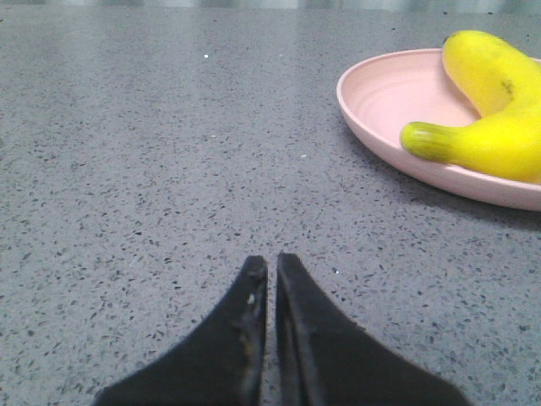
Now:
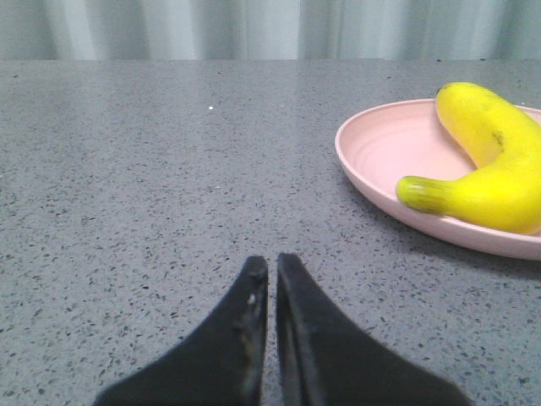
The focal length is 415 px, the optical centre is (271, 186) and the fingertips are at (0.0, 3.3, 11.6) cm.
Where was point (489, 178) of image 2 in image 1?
[498, 124]
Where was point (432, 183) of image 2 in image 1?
[439, 129]
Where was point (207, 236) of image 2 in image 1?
[202, 184]
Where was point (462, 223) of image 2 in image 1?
[468, 172]
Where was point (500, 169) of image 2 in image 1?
[510, 116]
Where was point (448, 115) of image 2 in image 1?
[455, 65]
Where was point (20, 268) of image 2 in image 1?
[8, 212]
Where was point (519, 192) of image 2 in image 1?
[528, 139]
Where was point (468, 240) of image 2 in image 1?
[472, 190]
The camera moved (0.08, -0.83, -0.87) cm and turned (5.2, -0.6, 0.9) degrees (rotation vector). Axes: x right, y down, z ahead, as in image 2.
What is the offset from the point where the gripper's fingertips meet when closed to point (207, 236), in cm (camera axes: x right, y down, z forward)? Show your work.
Match in image 1: (202, 184)
Lens distortion: small
Without the rotation = (202, 184) rotated by (-5.2, 0.6, -0.9) degrees = (206, 223)
Parallax in y = 223 − 236 = -13 px
Pixels from centre = 223 − 186 = 37 px
Depth = (focal length × move down − pixels from centre × move ahead) / parallax = (415 × (-0.83) − 37 × (-0.87)) / (-13) = (-344.45 − (-32.19)) / (-13) = -312.26 / (-13) = 24.0 cm
Right of the camera = (x − centre x) × depth / focal length = (207 − 271) × 24.0 / 415 = -3.7 cm
Down from the camera = (y − centre y) × depth / focal length = (236 − 186) × 24.0 / 415 = 2.9 cm
From the fingertips = (right, down, depth) − fingertips = (-3.7, 2.9, 24.0) − (0.0, 3.3, 11.6) = (-3.7, -0.4, 12.4) cm
Would the fingertips close on that exact spot? no
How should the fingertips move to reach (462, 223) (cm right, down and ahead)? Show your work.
Match in image 1: (468, 172)
Lens distortion: small
Without the rotation = (468, 172) rotated by (-5.2, 0.6, -0.9) degrees = (474, 207)
Parallax in y = 207 − 223 = -16 px
Pixels from centre = 207 − 186 = 21 px
Depth = (focal length × move down − pixels from centre × move ahead) / parallax = (415 × (-0.83) − 21 × (-0.87)) / (-16) = (-344.45 − (-18.27)) / (-16) = -326.18 / (-16) = 20.4 cm
Right of the camera = (x − centre x) × depth / focal length = (462 − 271) × 20.4 / 415 = 9.4 cm
Down from the camera = (y − centre y) × depth / focal length = (223 − 186) × 20.4 / 415 = 1.8 cm
From the fingertips = (right, down, depth) − fingertips = (9.4, 1.8, 20.4) − (0.0, 3.3, 11.6) = (9.4, -1.5, 8.8) cm
Would the fingertips close on that exact spot? no
